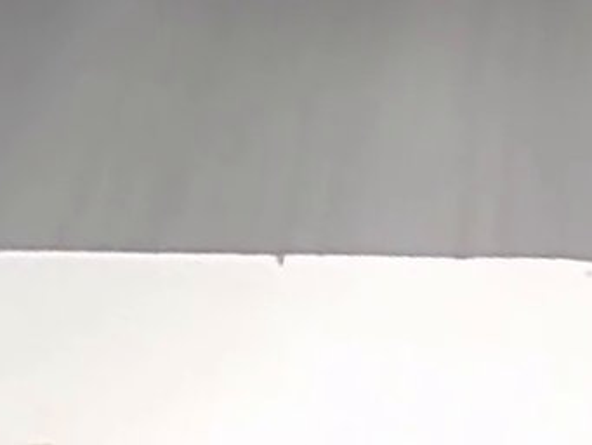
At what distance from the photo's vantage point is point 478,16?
769mm

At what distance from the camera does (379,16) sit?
2.555 ft

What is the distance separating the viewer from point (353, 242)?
1.911 ft

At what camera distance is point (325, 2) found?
2.555ft
